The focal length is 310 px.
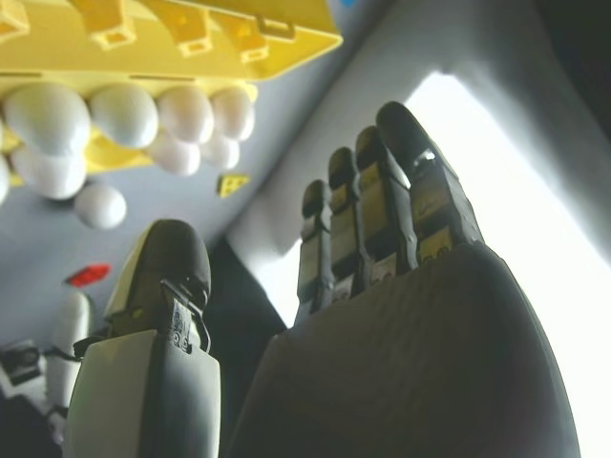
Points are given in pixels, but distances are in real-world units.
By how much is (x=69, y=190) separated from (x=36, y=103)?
0.057 metres

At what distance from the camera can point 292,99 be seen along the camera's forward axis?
350 millimetres

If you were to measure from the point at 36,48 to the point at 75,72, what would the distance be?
0.017 meters

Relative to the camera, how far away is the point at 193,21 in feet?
0.505

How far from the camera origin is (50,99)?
0.508 ft

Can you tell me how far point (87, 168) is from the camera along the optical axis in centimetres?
21.9

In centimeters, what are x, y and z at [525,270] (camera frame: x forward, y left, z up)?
(31.0, -20.3, -3.3)

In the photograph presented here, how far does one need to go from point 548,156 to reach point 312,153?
0.264 metres

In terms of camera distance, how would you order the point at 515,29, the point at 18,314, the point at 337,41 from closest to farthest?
the point at 337,41 → the point at 515,29 → the point at 18,314

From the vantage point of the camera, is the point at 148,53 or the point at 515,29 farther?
the point at 515,29

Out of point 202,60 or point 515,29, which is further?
point 515,29

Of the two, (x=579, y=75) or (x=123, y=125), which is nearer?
(x=123, y=125)

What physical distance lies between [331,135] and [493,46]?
0.625 feet

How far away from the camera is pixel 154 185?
1.103 ft

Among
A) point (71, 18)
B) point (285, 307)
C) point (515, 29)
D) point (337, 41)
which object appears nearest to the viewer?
point (71, 18)

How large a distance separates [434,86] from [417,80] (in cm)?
2.0

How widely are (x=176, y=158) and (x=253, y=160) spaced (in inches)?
7.45

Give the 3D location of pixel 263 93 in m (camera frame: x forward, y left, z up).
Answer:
(0.306, 0.060, 0.143)

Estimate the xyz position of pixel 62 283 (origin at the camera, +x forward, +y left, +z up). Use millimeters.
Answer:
(405, 346, -61)

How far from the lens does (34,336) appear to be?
51.6 cm

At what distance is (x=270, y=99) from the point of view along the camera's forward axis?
0.323 meters

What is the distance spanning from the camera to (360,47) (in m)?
0.343

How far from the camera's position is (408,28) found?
0.301m
